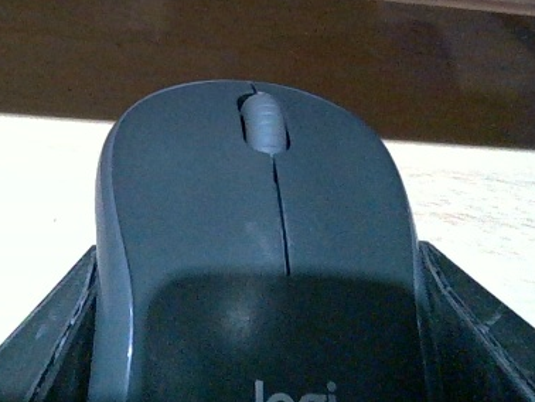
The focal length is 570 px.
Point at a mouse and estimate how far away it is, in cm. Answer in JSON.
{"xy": [258, 347], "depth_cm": 7.7}
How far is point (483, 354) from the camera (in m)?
0.08
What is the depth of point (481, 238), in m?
0.15
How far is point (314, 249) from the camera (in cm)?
8.7
